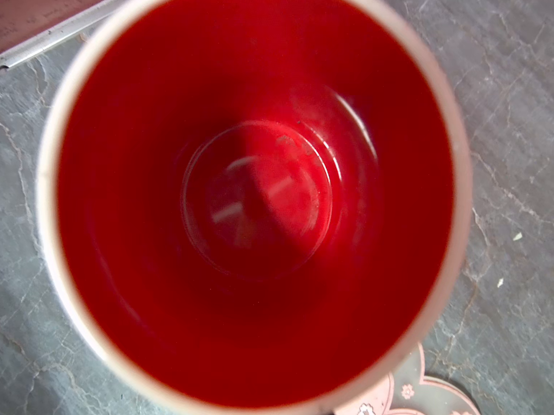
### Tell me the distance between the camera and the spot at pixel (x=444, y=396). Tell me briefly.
6.0 inches or so.

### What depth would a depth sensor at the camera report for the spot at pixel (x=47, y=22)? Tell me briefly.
Looks like 6.9 inches.

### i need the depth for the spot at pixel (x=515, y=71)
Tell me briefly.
It's about 6.4 inches away.

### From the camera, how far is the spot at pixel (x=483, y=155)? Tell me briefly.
Roughly 6.3 inches.

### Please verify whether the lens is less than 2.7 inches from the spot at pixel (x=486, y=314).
No

